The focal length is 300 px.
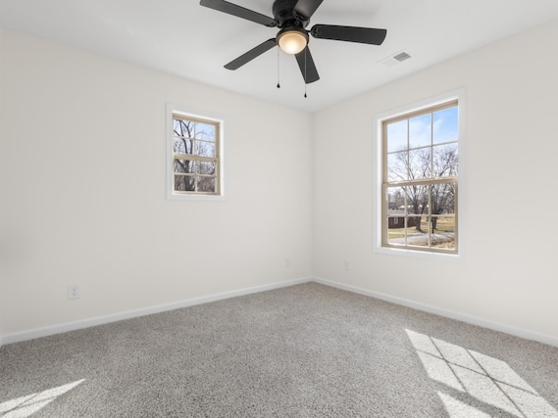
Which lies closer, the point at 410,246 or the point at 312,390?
the point at 312,390

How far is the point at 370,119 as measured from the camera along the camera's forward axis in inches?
151

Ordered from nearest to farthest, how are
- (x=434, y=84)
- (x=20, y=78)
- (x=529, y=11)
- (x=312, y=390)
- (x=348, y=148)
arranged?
1. (x=312, y=390)
2. (x=529, y=11)
3. (x=20, y=78)
4. (x=434, y=84)
5. (x=348, y=148)

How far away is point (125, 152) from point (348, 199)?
275 centimetres

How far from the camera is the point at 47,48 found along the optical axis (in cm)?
279

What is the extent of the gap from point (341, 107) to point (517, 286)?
2.93 m

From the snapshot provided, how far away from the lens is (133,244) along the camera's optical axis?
3224mm

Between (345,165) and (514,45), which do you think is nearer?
(514,45)

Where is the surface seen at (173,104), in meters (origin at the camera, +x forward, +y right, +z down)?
(3.47, -1.19, -1.18)

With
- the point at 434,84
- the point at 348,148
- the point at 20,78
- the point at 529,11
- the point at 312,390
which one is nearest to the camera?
the point at 312,390

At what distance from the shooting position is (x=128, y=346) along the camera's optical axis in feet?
8.22

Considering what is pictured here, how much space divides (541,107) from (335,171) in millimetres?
2348

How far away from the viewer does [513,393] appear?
177 centimetres

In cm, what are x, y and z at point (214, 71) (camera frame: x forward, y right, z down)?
(336, -70, -151)

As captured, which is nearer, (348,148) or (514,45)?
(514,45)

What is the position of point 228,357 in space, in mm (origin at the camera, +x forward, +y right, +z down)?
(2282, -370, 1114)

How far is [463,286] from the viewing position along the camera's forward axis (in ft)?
9.60

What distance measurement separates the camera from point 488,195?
2747 mm

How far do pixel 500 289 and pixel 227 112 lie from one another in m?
3.52

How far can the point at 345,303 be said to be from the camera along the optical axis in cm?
353

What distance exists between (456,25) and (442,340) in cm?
263

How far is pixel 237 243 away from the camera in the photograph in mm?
3977

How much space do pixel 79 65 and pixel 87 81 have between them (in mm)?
154
